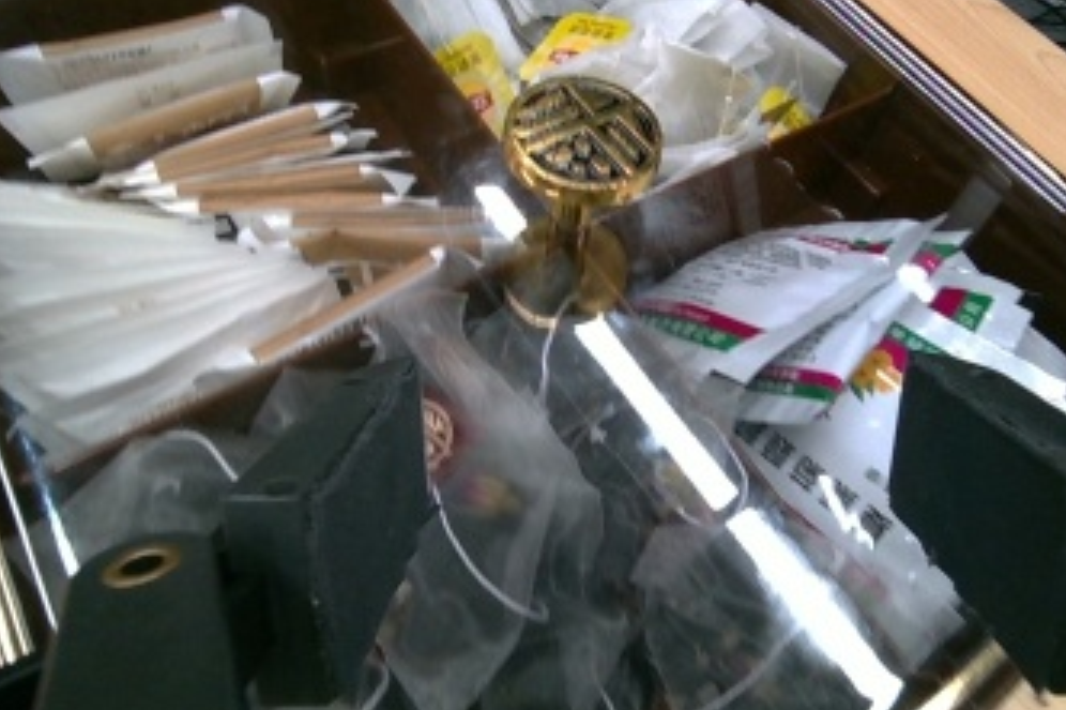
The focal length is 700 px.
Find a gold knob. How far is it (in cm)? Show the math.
Position in the image: (582, 130)
Opposite edges: (578, 77), (588, 312)
Apparent size = sqrt((588 - 578)^2 + (312 - 77)^2) = 235 px
Real size ≈ 5.0 cm
Depth = focal length * real size / apparent size = 700 * 5.0 / 235 = 14.9 cm
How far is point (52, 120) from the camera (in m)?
0.172
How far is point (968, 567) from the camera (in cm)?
8.1
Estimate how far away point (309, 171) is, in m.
0.176
